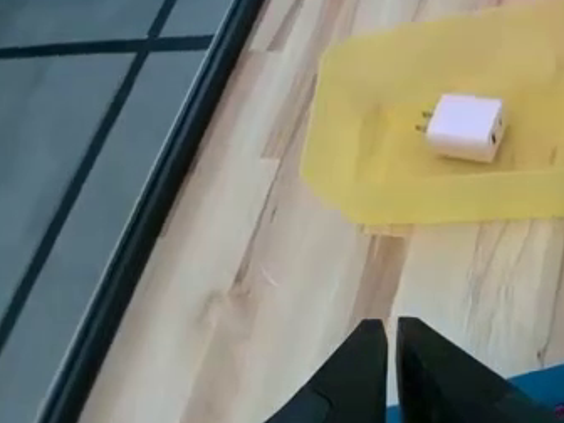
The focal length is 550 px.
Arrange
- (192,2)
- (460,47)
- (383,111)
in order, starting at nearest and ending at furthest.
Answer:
1. (460,47)
2. (383,111)
3. (192,2)

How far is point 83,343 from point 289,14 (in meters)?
0.36

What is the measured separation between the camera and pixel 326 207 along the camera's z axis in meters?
0.42

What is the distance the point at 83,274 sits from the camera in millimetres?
1796

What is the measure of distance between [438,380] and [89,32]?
108.76 inches

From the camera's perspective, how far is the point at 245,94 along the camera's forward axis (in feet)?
1.72

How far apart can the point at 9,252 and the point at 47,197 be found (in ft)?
0.77

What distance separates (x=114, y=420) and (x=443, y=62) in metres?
0.37

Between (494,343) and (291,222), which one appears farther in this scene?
(291,222)

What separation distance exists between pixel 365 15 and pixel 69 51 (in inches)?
93.25

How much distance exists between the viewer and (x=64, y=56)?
256.5 cm

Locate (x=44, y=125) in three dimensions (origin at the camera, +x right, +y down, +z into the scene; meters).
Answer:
(-0.952, -0.346, 2.349)

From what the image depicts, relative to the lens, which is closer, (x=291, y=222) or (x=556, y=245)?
(x=556, y=245)

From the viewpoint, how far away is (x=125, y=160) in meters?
2.00

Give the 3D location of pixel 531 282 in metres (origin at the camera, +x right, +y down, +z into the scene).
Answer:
(0.154, 0.044, 0.317)

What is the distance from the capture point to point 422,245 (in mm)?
364

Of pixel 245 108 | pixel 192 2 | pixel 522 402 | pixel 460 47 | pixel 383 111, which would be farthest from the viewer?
pixel 192 2

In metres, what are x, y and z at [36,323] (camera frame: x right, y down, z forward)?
(-0.768, 0.355, 1.785)

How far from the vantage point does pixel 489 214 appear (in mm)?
341

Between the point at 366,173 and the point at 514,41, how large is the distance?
14.1 cm

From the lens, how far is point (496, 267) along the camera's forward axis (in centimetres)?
33.2

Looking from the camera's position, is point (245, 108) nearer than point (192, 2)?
Yes

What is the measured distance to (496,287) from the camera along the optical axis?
326 mm
